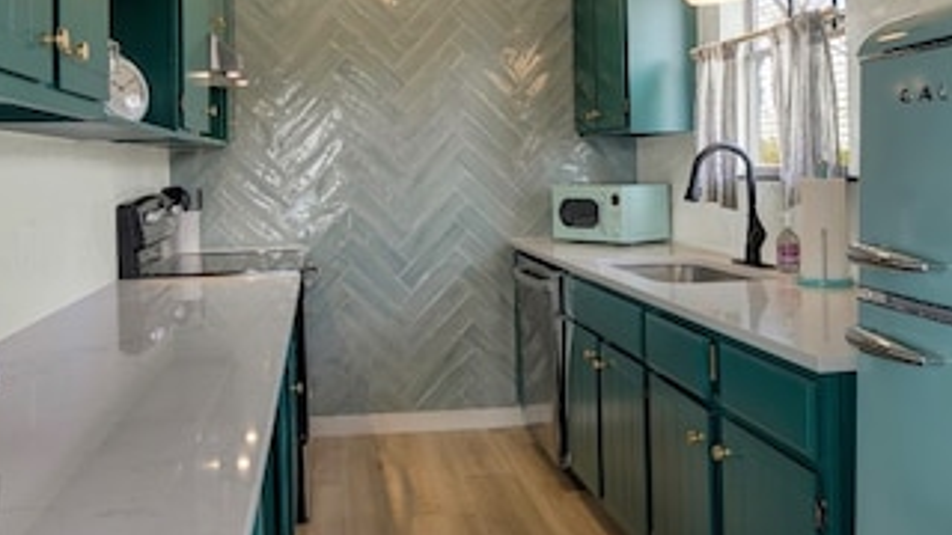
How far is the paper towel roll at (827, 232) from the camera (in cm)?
254.5
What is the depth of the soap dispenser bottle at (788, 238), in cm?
288.7
